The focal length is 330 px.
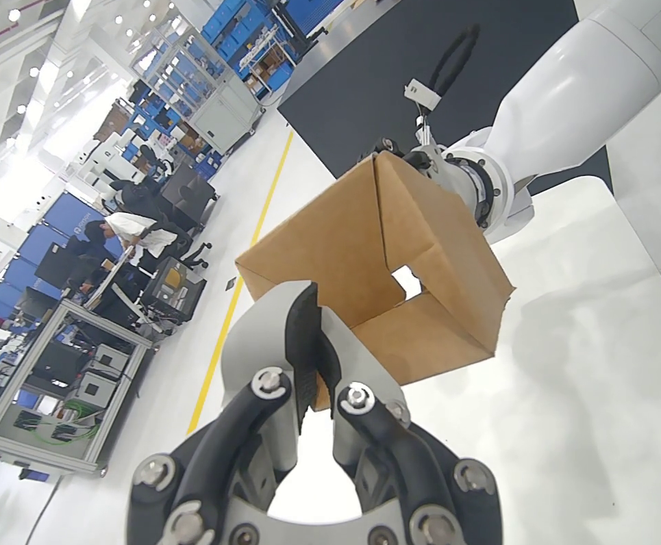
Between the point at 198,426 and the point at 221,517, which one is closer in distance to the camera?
the point at 221,517

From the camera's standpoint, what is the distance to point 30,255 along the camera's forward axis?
4.465 meters

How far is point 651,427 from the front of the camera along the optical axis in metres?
0.276

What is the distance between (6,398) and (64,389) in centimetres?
65.9

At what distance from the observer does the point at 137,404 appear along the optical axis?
101.62 inches

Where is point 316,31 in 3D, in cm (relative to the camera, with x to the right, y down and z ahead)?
(-24.5, -402.4, 578.8)

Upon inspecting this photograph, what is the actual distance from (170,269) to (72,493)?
7.058 feet

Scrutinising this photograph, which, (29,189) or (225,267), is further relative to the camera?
(29,189)

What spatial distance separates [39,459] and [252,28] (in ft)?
20.522

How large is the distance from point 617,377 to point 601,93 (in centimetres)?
26.0

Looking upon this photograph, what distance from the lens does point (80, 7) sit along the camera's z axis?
16.668 ft

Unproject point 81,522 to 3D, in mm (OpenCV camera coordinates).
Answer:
(-1879, 1866, 2056)

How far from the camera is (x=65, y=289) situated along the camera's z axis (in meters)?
2.669

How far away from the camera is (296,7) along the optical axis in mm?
5394

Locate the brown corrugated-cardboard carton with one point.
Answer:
(326, 255)

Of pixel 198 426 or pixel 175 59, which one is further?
pixel 175 59

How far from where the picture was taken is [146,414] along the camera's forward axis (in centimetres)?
236.6

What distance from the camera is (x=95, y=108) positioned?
5.902 meters
